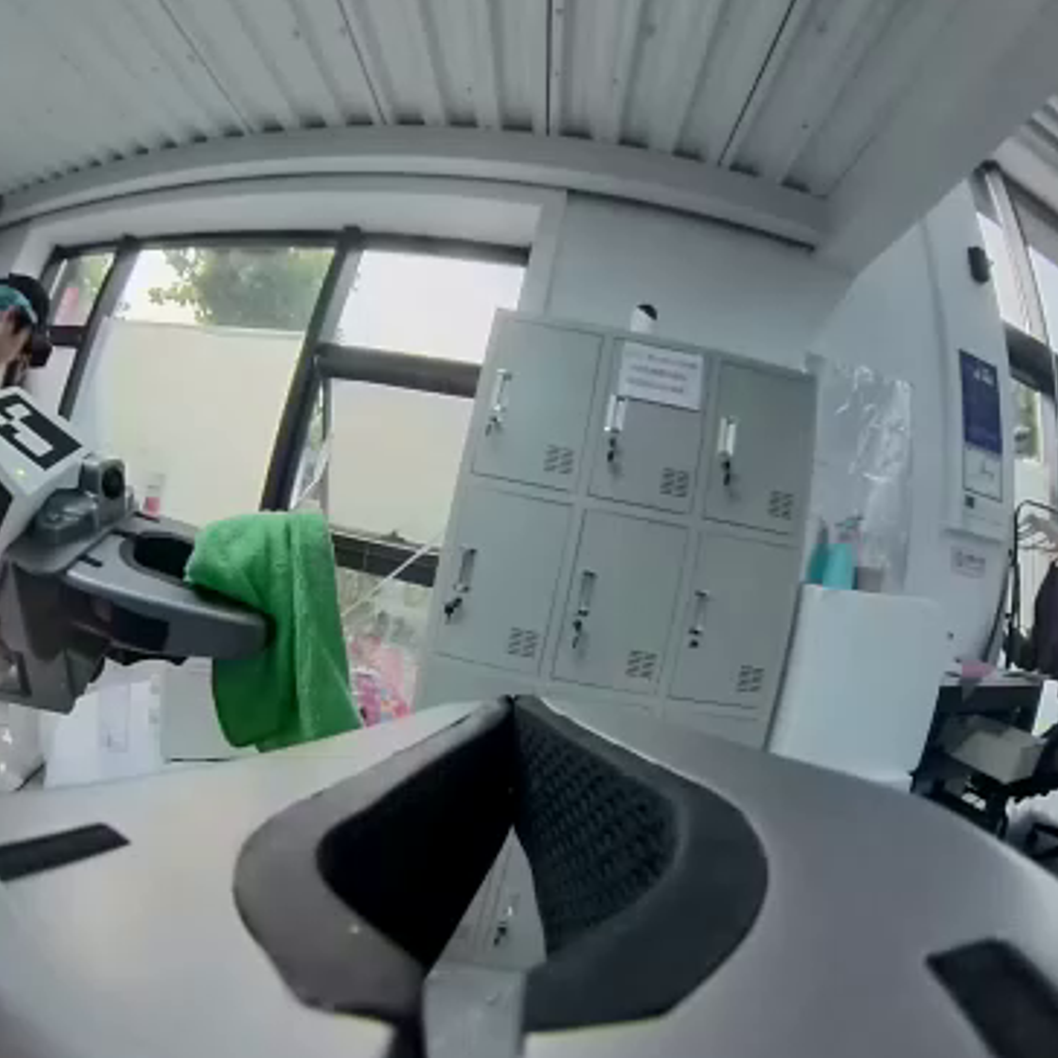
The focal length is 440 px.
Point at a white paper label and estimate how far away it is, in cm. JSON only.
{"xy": [667, 376], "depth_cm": 110.4}
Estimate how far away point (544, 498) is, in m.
1.078
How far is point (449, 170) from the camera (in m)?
1.637
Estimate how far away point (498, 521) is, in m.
1.075
